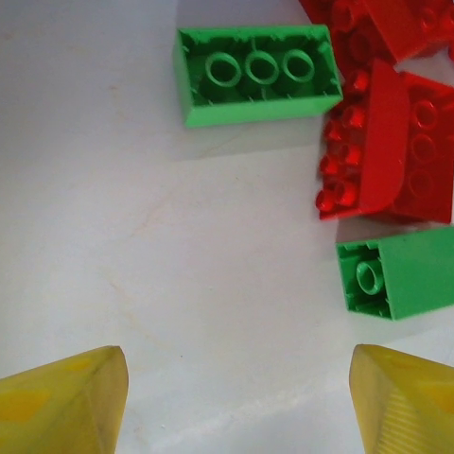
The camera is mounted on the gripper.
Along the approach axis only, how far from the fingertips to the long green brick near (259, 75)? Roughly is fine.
4 inches

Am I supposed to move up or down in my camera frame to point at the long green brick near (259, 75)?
up

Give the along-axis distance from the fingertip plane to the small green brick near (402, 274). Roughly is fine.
2 inches

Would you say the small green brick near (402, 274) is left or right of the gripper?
right

